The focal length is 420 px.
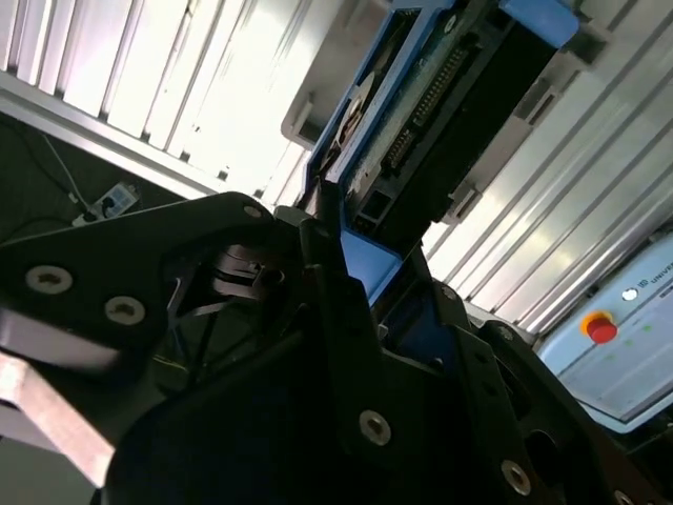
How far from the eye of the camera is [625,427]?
59.5cm

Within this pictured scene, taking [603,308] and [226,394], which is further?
[603,308]

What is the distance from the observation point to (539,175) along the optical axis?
430 mm

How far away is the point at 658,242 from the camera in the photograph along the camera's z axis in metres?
0.45

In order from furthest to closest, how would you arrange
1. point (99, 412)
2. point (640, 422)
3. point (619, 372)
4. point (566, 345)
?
point (640, 422)
point (619, 372)
point (566, 345)
point (99, 412)

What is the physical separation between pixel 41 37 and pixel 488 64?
405 millimetres

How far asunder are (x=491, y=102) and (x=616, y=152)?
40.4cm

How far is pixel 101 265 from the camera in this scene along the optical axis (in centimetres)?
7.1

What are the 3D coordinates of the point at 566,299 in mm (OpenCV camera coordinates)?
(286, 60, 512)

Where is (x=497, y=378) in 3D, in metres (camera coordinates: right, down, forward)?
(0.035, 0.028, 0.090)

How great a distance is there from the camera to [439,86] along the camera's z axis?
0.359 feet

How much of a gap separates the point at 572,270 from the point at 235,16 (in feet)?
1.48

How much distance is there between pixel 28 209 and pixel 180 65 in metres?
1.24

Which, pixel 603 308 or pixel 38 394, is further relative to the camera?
pixel 603 308

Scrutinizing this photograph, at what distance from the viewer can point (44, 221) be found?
131.0 cm

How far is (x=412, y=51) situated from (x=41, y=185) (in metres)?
1.45

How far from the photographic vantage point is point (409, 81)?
126mm

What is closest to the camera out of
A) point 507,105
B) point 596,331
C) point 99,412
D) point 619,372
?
point 99,412

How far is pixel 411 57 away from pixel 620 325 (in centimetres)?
50.8

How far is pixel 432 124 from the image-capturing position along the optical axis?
0.365 feet

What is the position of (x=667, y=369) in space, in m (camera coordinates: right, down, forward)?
(0.435, 0.156, 0.539)

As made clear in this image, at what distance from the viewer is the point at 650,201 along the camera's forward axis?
0.45m
